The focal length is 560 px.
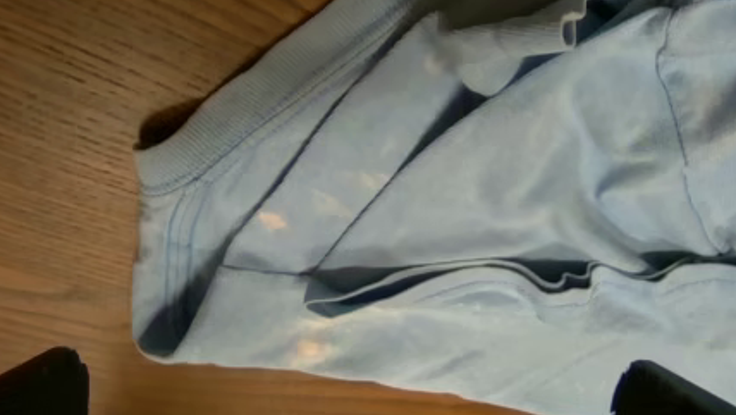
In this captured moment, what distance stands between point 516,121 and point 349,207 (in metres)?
0.068

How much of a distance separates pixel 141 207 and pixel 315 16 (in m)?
0.095

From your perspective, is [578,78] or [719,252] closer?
[578,78]

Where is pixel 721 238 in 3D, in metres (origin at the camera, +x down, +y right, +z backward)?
(0.013, 0.147, -0.236)

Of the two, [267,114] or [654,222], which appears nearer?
[267,114]

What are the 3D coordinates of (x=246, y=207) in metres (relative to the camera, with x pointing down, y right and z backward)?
(0.000, -0.045, -0.207)

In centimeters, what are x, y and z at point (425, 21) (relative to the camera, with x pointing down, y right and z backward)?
(-5.7, 1.7, -16.8)

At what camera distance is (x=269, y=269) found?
229 millimetres

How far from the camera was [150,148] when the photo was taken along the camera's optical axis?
18.7cm

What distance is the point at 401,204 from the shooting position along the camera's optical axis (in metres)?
0.211

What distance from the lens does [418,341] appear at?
10.32 inches

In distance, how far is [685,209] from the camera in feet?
0.749

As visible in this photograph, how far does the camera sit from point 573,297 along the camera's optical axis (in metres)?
0.248

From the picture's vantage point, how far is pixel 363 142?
193mm

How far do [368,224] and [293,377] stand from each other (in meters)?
0.108

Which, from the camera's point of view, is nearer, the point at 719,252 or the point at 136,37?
the point at 136,37

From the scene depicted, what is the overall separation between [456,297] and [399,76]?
0.343 feet

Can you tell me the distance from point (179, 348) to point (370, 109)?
12.4 cm

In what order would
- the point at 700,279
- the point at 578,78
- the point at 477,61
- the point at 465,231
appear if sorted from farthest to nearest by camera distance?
the point at 700,279
the point at 465,231
the point at 578,78
the point at 477,61

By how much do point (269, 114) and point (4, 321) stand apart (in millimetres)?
154

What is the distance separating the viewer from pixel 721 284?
0.250 meters

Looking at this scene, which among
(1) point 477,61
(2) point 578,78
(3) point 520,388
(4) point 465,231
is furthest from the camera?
(3) point 520,388

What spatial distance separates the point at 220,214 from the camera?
0.208 metres
